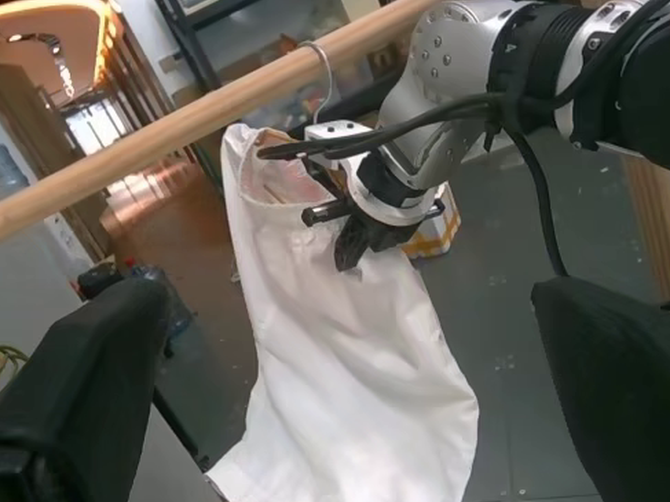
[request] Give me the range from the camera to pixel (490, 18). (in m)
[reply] About 0.290m from the camera.
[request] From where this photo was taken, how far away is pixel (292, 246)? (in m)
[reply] That's 0.432m.
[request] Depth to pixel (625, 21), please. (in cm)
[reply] Around 24.0cm.
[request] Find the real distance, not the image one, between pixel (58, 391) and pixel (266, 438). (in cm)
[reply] Just about 42.8cm.
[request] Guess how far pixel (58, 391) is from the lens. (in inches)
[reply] About 2.5in.
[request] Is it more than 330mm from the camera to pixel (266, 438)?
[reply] Yes.
